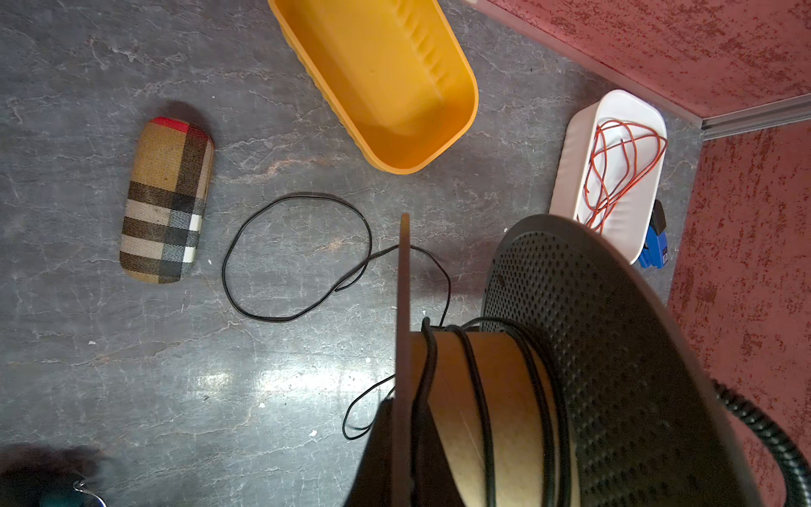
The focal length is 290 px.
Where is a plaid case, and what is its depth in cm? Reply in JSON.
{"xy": [175, 148], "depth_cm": 28.5}
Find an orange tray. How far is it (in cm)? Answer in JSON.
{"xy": [378, 51], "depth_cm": 36.9}
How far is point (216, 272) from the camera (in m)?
0.338
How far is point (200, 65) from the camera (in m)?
0.313
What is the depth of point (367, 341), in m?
0.405
